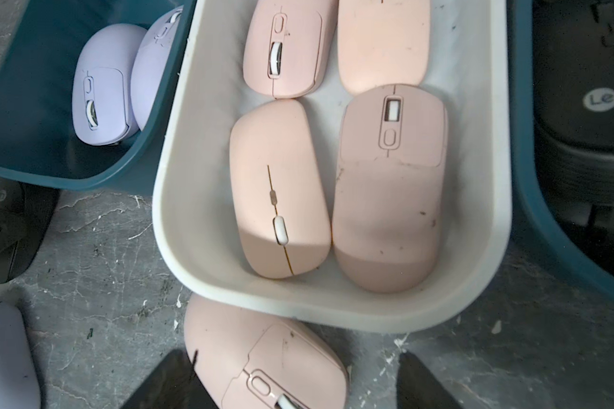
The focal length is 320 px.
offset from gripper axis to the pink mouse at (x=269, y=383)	0.5 inches left and 2.6 inches down
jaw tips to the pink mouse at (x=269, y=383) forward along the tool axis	1.5 inches
